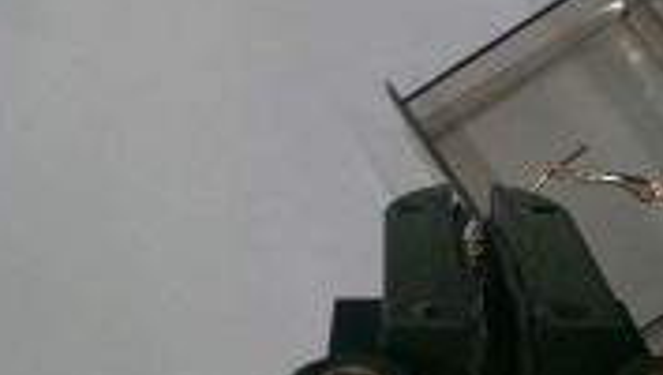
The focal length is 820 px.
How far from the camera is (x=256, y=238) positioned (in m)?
0.22

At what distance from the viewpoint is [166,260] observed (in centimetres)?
22.4

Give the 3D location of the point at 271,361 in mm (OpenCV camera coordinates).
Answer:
(-15, 44, 208)

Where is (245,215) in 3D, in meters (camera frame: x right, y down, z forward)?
(-0.023, 0.008, 0.223)

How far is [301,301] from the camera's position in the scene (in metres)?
0.21

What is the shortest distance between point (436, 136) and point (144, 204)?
0.274ft

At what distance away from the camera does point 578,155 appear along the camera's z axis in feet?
0.68

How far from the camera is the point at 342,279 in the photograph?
0.691 feet

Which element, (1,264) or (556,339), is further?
(1,264)

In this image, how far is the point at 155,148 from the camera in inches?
9.33

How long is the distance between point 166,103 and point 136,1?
0.04 metres

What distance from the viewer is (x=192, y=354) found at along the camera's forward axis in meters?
0.21

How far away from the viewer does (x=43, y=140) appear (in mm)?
247

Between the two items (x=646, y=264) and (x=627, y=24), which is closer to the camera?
(x=646, y=264)

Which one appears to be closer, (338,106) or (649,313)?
(649,313)

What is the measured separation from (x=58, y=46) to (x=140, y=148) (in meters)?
0.05

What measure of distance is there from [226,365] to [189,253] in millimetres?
33
